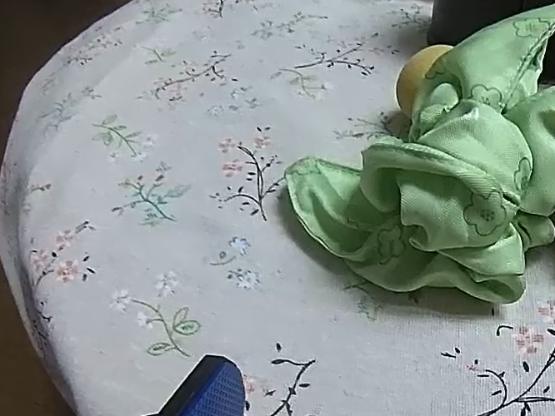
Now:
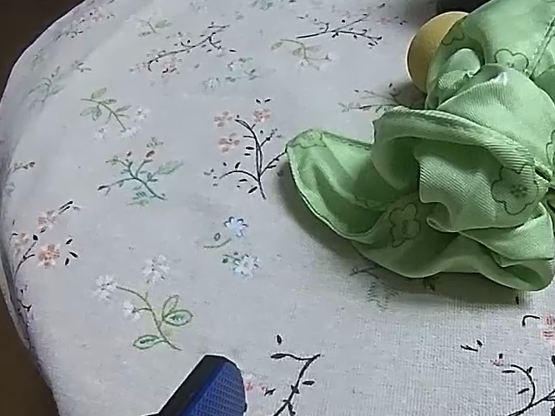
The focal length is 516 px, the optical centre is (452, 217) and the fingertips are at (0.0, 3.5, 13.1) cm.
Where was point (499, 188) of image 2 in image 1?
[471, 213]
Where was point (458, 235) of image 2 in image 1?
[437, 253]
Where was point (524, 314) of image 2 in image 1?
[499, 325]
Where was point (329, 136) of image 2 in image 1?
[324, 163]
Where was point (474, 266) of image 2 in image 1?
[452, 281]
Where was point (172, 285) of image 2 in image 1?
[182, 299]
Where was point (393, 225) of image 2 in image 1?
[381, 244]
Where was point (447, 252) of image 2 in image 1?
[428, 269]
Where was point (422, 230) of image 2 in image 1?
[406, 249]
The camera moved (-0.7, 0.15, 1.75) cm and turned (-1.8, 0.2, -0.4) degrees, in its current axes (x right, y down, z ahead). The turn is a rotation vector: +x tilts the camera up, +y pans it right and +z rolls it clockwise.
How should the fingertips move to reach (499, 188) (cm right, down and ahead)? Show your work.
Match in image 1: (471, 213)
Lens distortion: small
Without the rotation = (471, 213) rotated by (1.8, -0.2, 0.4) degrees = (469, 197)
Parallax in x = 469 − 499 = -30 px
Pixels from centre = 469 − 452 = 17 px
Depth = (focal length × move right − pixels from centre × move ahead) ÷ parallax = (516 × (-0.7) − 17 × 1.75) ÷ (-30) = (-361.2 − 29.75) ÷ (-30) = -390.95 ÷ (-30) = 13.0 cm
Right of the camera = (x − centre x) × depth ÷ focal length = (499 − 452) × 13.0 ÷ 516 = 1.2 cm
Down from the camera = (y − centre y) × depth ÷ focal length = (188 − 217) × 13.0 ÷ 516 = -0.7 cm
From the fingertips = (right, down, depth) − fingertips = (1.2, -0.7, 13.0) − (0.0, 3.5, 13.1) = (1.2, -4.2, -0.1) cm
Would the fingertips close on that exact spot? no
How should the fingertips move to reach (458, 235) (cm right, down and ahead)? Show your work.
Match in image 1: (437, 253)
Lens distortion: small
Without the rotation = (437, 253) rotated by (1.8, -0.2, 0.4) degrees = (435, 237)
Parallax in x = 435 − 458 = -23 px
Pixels from centre = 435 − 452 = -17 px
Depth = (focal length × move right − pixels from centre × move ahead) ÷ parallax = (516 × (-0.7) − (-17) × 1.75) ÷ (-23) = (-361.2 − (-29.75)) ÷ (-23) = -331.45 ÷ (-23) = 14.4 cm
Right of the camera = (x − centre x) × depth ÷ focal length = (458 − 452) × 14.4 ÷ 516 = 0.2 cm
Down from the camera = (y − centre y) × depth ÷ focal length = (235 − 217) × 14.4 ÷ 516 = 0.5 cm
From the fingertips = (right, down, depth) − fingertips = (0.2, 0.5, 14.4) − (0.0, 3.5, 13.1) = (0.2, -3.0, 1.3) cm
Would the fingertips close on that exact spot? no
